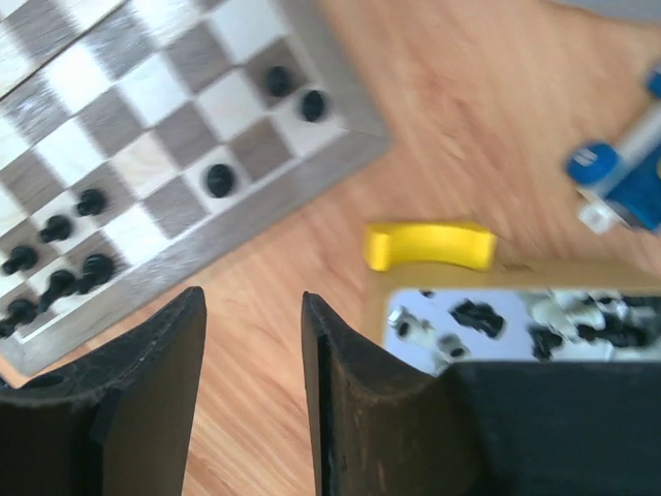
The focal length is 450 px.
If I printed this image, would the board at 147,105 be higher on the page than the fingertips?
yes

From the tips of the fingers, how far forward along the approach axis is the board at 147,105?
~13.7 cm

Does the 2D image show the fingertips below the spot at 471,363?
no

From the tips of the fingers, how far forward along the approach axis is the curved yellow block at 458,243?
~10.3 cm

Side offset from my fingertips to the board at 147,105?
6.3 cm to the left

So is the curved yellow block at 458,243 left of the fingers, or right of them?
right

